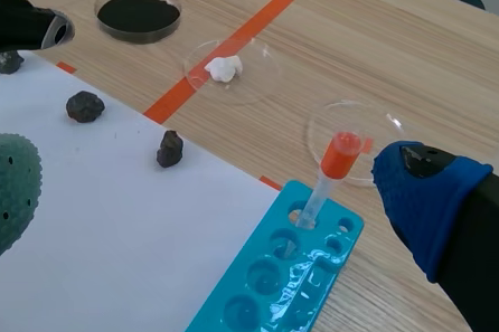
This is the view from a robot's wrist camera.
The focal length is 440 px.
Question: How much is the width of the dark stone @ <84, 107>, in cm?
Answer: around 2.6cm

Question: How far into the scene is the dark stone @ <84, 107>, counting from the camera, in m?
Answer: around 0.351m

